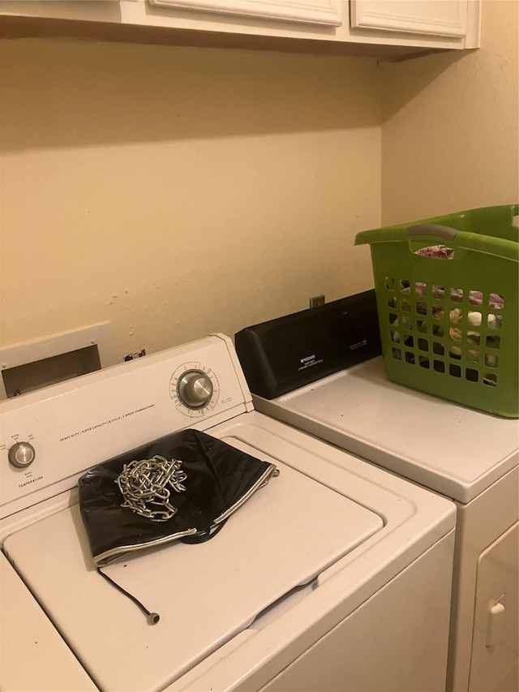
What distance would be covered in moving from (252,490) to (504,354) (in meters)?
0.51

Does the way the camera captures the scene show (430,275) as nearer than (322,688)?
No

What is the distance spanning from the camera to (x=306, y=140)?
55.7 inches

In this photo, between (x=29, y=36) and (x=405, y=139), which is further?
(x=405, y=139)

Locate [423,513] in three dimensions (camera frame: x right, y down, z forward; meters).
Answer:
(0.23, 0.24, 0.81)

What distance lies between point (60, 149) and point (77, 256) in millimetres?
199

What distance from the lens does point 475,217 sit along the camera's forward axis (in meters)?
1.29

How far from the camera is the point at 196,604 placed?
67cm

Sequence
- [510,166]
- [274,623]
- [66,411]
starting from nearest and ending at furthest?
1. [274,623]
2. [66,411]
3. [510,166]

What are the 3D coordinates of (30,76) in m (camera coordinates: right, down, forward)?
(-0.40, -0.47, 1.00)

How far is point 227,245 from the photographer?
1.33 meters

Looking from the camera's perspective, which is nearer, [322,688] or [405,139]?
[322,688]

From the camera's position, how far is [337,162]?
1491mm

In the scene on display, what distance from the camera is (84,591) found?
71cm

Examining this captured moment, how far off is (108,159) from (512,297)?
79 cm

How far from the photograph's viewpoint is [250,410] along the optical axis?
1124 millimetres

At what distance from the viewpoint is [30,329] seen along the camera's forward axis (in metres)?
1.08

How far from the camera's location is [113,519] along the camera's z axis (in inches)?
31.2

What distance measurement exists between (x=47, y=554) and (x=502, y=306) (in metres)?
0.82

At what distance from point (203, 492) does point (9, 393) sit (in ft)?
1.60

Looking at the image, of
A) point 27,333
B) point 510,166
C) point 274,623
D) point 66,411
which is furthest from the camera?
point 510,166

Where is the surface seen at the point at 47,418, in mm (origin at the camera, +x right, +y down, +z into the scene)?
(-336, 114, 900)

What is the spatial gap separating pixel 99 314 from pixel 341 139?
0.79 meters
